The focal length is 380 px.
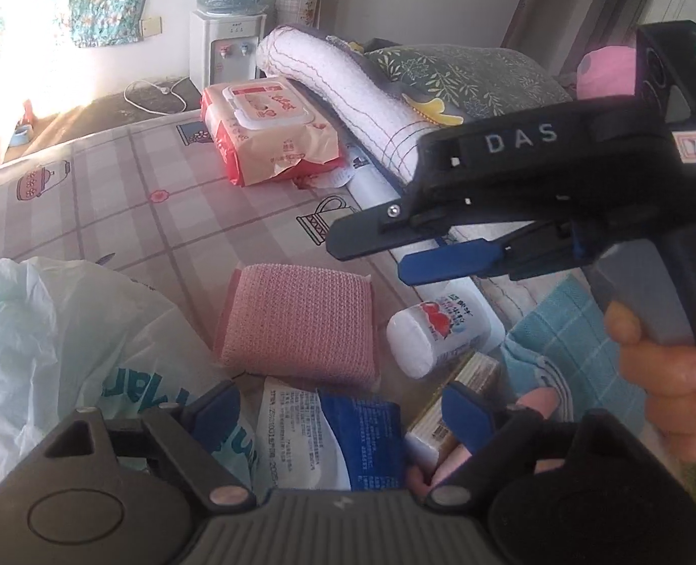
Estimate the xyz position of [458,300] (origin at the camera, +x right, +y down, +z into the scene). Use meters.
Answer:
(0.076, 0.012, 0.254)

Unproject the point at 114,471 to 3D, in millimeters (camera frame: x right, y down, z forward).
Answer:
(-47, 37, 58)

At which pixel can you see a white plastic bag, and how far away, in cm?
(60,337), 12.0 cm

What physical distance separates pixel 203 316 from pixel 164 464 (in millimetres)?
201

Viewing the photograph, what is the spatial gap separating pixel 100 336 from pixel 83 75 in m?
1.695

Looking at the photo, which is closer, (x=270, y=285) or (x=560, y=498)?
(x=560, y=498)

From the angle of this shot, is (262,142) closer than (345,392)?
No

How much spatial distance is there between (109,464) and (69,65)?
1.780 meters

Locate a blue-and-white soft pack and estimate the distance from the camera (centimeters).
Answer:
(337, 438), 18.4 centimeters

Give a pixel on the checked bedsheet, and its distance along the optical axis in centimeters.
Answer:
[146,217], 30.9 centimeters

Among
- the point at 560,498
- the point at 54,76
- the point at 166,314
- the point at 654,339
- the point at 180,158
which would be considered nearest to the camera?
the point at 560,498

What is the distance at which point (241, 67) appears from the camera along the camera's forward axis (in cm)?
134.8

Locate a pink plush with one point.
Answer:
[606,72]

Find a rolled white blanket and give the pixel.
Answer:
(363, 90)

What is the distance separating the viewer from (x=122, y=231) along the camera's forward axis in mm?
294

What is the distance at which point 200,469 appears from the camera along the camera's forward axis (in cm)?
6.7

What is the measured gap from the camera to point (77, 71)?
3.638 ft

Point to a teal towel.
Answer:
[569, 337]

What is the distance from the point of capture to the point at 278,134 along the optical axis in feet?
1.067

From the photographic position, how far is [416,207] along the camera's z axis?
134 mm

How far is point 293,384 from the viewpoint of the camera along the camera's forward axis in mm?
233

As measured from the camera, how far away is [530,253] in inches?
7.05

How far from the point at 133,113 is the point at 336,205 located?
135.8cm
